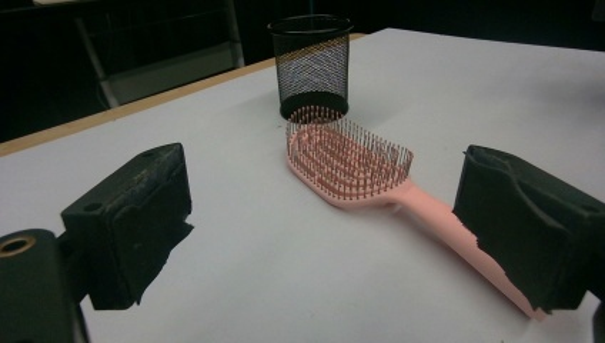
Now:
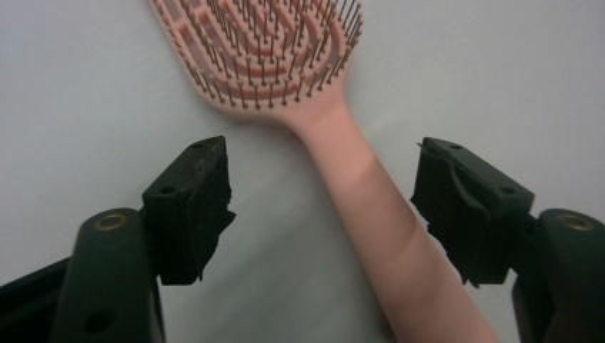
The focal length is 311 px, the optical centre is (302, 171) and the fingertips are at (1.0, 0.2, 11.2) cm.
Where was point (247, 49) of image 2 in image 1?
[355, 178]
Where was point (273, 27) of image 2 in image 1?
[364, 169]
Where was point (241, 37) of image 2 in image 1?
[350, 175]
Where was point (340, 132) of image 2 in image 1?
[421, 197]
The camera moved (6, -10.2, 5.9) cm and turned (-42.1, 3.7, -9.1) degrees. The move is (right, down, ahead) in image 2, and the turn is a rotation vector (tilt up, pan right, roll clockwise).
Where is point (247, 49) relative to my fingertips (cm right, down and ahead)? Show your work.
Same point in image 1: (355, 178)
Lens distortion: small
Without the rotation = (355, 178) rotated by (42.1, -3.7, 9.1) degrees = (367, -84)
Disparity in y = -84 - 49 = -133 px
Pixels from centre = -84 - 171 = -255 px
Depth = (focal length * move down - pixels from centre * move ahead) / disparity = (311 * (-10.2) - (-255) * 5.9) / (-133) = (-3172.2 - (-1504.5)) / (-133) = -1667.7 / (-133) = 12.5 cm
Right of the camera = (x - centre x) * depth / focal length = (247 - 302) * 12.5 / 311 = -2.2 cm
Down from the camera = (y - centre y) * depth / focal length = (49 - 171) * 12.5 / 311 = -4.9 cm
Offset = (right, down, depth) - fingertips = (-2.2, -4.9, 12.5) - (1.0, 0.2, 11.2) = (-3.2, -5.1, 1.3) cm
Is that point where the fingertips would close? no
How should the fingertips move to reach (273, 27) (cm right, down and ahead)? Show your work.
Same point in image 1: (364, 169)
Lens distortion: small
Without the rotation = (364, 169) rotated by (42.1, -3.7, 9.1) degrees = (382, -96)
Disparity in y = -96 - 27 = -123 px
Pixels from centre = -96 - 171 = -267 px
Depth = (focal length * move down - pixels from centre * move ahead) / disparity = (311 * (-10.2) - (-267) * 5.9) / (-123) = (-3172.2 - (-1575.3)) / (-123) = -1596.9 / (-123) = 13.0 cm
Right of the camera = (x - centre x) * depth / focal length = (273 - 302) * 13.0 / 311 = -1.2 cm
Down from the camera = (y - centre y) * depth / focal length = (27 - 171) * 13.0 / 311 = -6.0 cm
Offset = (right, down, depth) - fingertips = (-1.2, -6.0, 13.0) - (1.0, 0.2, 11.2) = (-2.2, -6.2, 1.8) cm
Is that point where the fingertips would close? no
